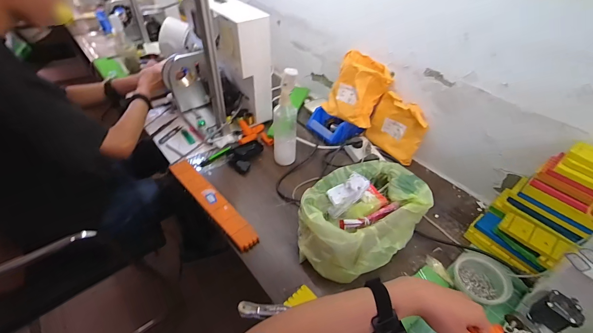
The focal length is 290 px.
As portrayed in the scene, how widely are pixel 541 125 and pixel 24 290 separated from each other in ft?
4.041

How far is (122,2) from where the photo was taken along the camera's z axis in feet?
4.441

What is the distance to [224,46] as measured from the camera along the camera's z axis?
2.650ft

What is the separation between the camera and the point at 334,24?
45.50 inches

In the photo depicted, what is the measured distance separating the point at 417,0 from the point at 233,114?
67.5 centimetres

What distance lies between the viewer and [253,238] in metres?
0.642

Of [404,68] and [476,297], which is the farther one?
[404,68]

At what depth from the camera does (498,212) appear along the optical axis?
0.636 metres

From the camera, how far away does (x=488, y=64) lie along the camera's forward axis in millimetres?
743

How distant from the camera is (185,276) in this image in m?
1.143

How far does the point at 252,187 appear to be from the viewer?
2.560 ft

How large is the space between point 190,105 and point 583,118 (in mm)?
990

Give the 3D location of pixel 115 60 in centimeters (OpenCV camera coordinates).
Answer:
(-78.8, -46.0, 124.9)

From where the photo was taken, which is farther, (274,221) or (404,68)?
(404,68)

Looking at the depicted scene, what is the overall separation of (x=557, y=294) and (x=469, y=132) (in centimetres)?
36.9

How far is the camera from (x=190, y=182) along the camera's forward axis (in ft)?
2.482

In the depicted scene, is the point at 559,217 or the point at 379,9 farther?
the point at 379,9

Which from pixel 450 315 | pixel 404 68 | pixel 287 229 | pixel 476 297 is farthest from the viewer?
pixel 404 68

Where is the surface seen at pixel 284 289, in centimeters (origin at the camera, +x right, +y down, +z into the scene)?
(-2.4, 24.4, 56.9)

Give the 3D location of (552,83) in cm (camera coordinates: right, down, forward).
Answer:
(53.6, -17.5, 60.1)

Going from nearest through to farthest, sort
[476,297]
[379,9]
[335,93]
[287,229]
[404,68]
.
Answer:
1. [476,297]
2. [287,229]
3. [404,68]
4. [335,93]
5. [379,9]

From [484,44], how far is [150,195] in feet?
3.304

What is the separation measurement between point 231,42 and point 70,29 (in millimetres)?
1450
